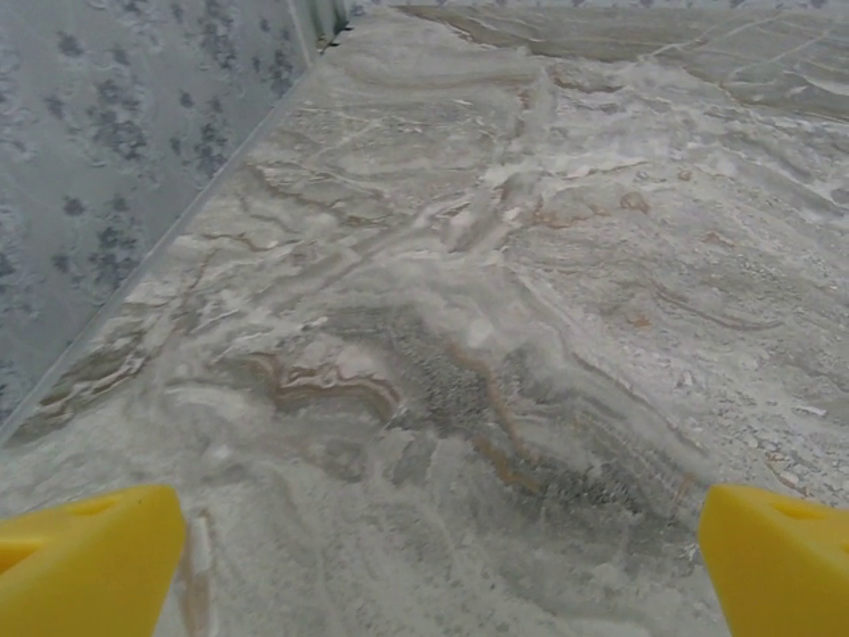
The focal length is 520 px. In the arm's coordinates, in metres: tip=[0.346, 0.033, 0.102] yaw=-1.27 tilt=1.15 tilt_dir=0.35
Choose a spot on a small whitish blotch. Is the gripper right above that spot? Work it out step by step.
Small whitish blotch: at (632, 199)
Where the gripper would land: (468, 614)
Gap right in the picture ≈ 0.091 m
Gap up in the picture ≈ 0.183 m
Picture right, in the arm's axes = (cos(yaw), sin(yaw)) = (cos(-1.27), sin(-1.27)) = (0.296, -0.955)
Picture up, in the arm's axes = (-sin(yaw), cos(yaw)) = (0.955, 0.296)
Move = gap right · picture right + gap up · picture up = 0.091 · (0.296, -0.955) + 0.183 · (0.955, 0.296) = (0.202, -0.033) m
Target = tip + move = (0.346, 0.033) + (0.202, -0.033) = (0.548, 0.000) m
Distance to move = √(0.202² + (-0.033)²) = 0.205 m
Lined up (within 0.02 m)? 0.205 ≥ 0.02, so no
